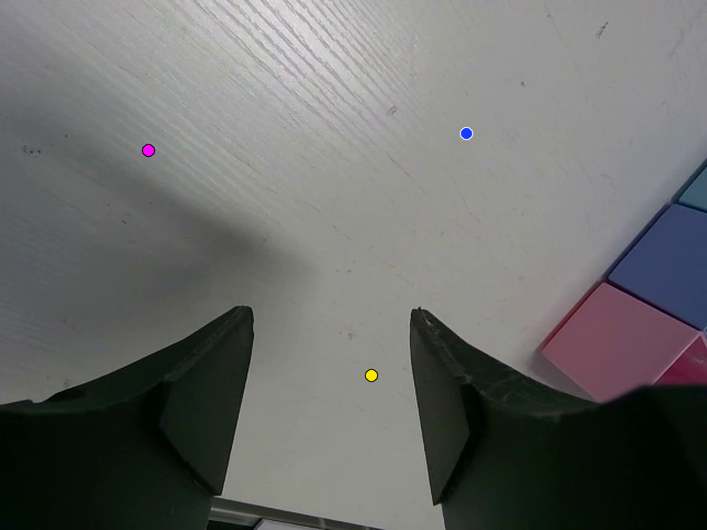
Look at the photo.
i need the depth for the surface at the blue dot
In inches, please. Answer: 8.6
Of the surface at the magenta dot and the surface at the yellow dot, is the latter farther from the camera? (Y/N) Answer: Y
